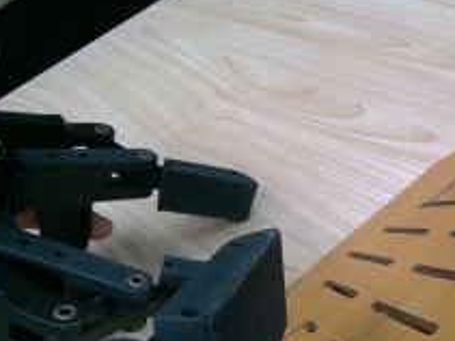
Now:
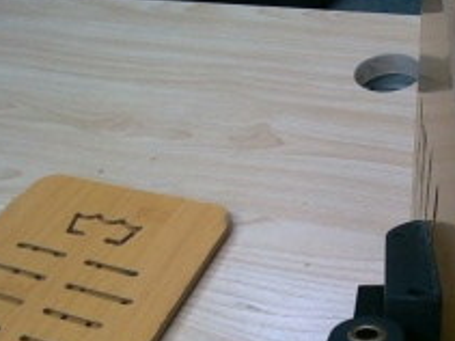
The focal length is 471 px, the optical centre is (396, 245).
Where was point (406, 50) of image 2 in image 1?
out of view
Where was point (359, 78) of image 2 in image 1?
out of view
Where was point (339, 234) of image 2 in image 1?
out of view
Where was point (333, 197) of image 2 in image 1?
out of view
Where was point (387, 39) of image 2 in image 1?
out of view
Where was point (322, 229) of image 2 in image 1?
out of view
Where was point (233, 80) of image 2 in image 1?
out of view
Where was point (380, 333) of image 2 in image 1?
on the gripper
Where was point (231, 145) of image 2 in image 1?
out of view
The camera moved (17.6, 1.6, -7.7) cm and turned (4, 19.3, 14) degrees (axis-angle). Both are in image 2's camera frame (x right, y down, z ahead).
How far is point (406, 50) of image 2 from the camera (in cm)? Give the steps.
In image 1: out of view, so can't triangulate
Estimated depth ≈ 35.5 cm
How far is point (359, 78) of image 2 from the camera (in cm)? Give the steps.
In image 1: out of view, so can't triangulate
Estimated depth ≈ 35.1 cm
